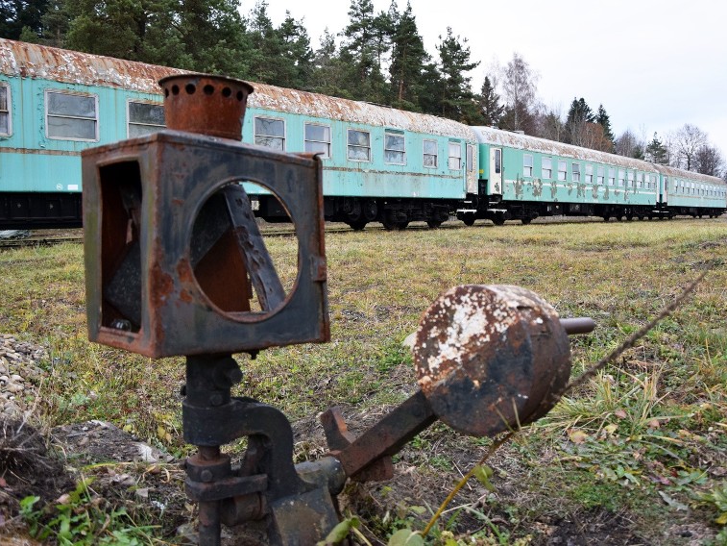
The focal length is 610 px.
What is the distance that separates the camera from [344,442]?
1656 millimetres

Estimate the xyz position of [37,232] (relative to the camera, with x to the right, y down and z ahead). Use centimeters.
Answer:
(-937, -117, 1769)

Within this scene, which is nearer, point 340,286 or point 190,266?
point 190,266

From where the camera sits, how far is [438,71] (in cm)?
3891

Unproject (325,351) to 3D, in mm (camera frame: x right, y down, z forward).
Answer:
(-222, 453, 3538)

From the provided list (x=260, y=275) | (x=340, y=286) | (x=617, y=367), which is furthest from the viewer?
(x=340, y=286)

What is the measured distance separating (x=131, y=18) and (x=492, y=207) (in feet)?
44.2

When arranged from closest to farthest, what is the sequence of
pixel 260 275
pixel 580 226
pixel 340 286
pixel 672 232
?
pixel 260 275, pixel 340 286, pixel 672 232, pixel 580 226

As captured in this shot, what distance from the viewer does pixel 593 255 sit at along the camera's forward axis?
818 centimetres

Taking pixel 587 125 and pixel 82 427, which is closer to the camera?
pixel 82 427

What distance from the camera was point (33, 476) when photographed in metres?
1.68

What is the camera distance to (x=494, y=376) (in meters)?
1.27

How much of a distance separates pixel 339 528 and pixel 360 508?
36 cm

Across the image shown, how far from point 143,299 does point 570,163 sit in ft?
82.8

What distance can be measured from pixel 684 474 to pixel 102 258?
70.2 inches

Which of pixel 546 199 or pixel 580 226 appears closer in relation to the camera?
pixel 580 226

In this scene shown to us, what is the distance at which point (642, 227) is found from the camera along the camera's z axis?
17.1 metres

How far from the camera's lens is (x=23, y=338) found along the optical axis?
3789mm

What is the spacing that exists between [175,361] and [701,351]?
8.91 ft

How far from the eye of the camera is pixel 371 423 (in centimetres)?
243

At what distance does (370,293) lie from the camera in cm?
538

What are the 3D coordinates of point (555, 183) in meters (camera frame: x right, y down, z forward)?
(7.38, -3.45, 23.40)

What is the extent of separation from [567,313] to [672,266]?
3.28 meters
